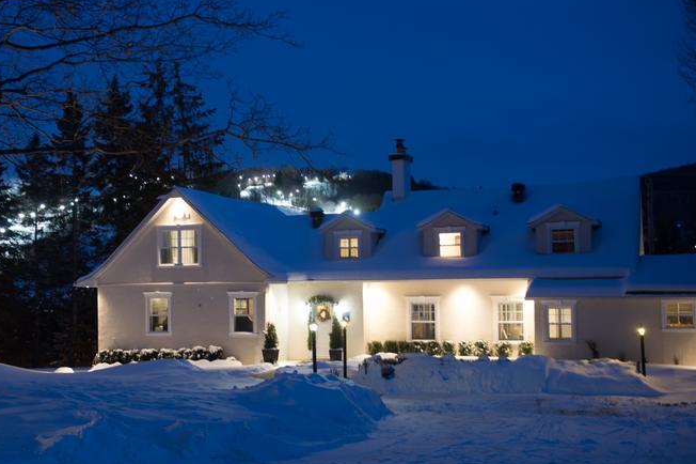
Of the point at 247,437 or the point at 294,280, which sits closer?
the point at 247,437

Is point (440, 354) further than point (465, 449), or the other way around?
point (440, 354)

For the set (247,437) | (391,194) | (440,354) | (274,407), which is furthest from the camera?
(391,194)

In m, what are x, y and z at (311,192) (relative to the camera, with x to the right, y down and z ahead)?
(-1.93, -2.02, 43.92)

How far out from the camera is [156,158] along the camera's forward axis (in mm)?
11047

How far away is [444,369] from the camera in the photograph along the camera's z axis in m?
21.6

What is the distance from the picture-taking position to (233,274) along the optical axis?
97.7 feet

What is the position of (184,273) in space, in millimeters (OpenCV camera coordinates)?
(-5960, 1494, 30396)

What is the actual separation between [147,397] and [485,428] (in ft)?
20.4

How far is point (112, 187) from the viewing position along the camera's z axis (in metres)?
43.8

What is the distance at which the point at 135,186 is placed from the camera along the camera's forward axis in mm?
43353

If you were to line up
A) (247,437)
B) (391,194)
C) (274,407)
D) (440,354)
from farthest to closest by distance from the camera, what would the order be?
1. (391,194)
2. (440,354)
3. (274,407)
4. (247,437)

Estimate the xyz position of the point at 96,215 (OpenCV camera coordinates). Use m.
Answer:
(-13.61, -0.90, 44.96)

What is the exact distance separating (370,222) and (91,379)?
14125 mm

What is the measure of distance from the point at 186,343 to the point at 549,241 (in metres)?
13.2

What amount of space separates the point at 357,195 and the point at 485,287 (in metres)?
34.0

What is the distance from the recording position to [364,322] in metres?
29.9

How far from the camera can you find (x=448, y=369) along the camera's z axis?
71.0 feet

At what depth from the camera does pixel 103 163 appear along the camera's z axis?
57.4 ft

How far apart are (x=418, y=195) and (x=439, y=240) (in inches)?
190

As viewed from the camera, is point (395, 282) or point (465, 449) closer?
point (465, 449)

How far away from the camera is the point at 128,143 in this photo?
34.4 ft

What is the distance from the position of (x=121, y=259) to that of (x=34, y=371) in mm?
6496
